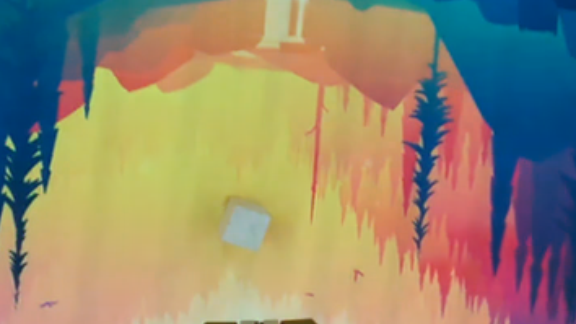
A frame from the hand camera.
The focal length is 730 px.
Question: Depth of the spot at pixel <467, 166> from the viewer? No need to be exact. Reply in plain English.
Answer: 39 cm, roughly.

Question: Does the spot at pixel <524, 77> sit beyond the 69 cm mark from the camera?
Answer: No.

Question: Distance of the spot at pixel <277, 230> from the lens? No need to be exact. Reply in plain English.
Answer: 39 cm from the camera.

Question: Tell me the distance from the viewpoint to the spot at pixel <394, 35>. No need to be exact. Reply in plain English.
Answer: Approximately 38 cm.

